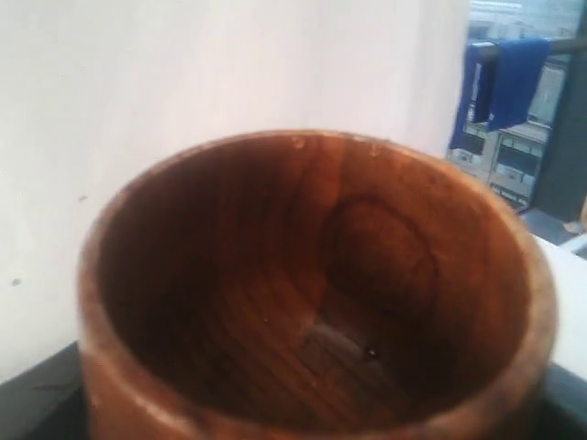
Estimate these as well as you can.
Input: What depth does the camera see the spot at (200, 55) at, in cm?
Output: 40.6 cm
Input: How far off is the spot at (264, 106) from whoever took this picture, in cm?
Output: 46.5 cm
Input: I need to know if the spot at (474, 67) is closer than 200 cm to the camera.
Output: yep
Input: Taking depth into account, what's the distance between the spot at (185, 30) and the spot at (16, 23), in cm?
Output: 12.6 cm
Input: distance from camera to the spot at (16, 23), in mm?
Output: 320 mm
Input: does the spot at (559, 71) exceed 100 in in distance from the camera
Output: nope
